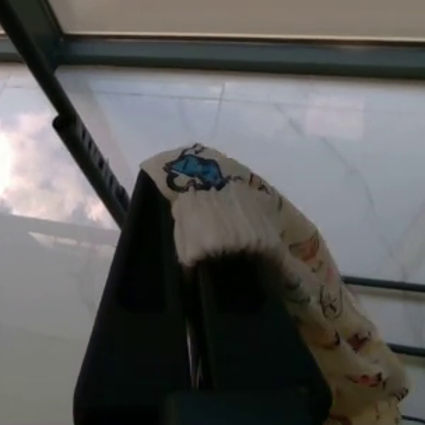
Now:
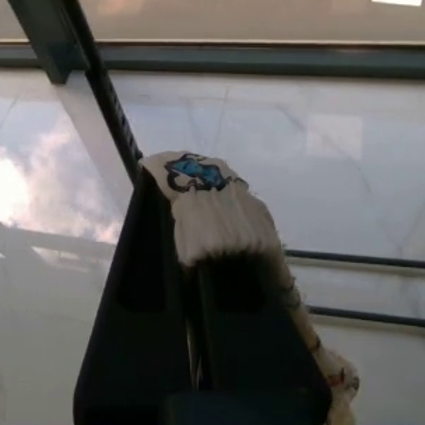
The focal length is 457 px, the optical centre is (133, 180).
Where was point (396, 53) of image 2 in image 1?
[408, 53]
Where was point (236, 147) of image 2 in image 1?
[234, 154]
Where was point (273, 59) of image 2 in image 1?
[275, 57]
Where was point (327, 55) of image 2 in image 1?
[334, 53]
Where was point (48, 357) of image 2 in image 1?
[34, 377]
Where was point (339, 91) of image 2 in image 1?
[344, 94]
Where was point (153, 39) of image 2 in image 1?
[146, 33]
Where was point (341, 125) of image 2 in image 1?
[346, 132]
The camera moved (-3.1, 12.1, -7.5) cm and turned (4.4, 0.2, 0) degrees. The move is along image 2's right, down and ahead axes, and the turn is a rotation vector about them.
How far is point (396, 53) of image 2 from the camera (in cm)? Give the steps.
Match in image 1: (408, 53)
Lens distortion: small
Without the rotation = (408, 53) rotated by (-4.4, -0.2, 0) degrees = (401, 90)
Parallax in y = 90 − 53 = 37 px
Pixels from centre = 90 − 180 = -90 px
Depth = (focal length × move down − pixels from centre × move ahead) ÷ parallax = (457 × 12.1 − (-90) × (-7.5)) ÷ 37 = (5529.7 − 675) ÷ 37 = 4854.7 ÷ 37 = 131.2 cm
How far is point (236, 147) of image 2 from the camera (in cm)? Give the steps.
Match in image 1: (234, 154)
Lens distortion: small
Without the rotation = (234, 154) rotated by (-4.4, -0.2, 0) degrees = (232, 189)
Parallax in y = 189 − 147 = 42 px
Pixels from centre = 189 − 180 = 9 px
Depth = (focal length × move down − pixels from centre × move ahead) ÷ parallax = (457 × 12.1 − 9 × (-7.5)) ÷ 42 = (5529.7 − (-67.5)) ÷ 42 = 5597.2 ÷ 42 = 133.3 cm
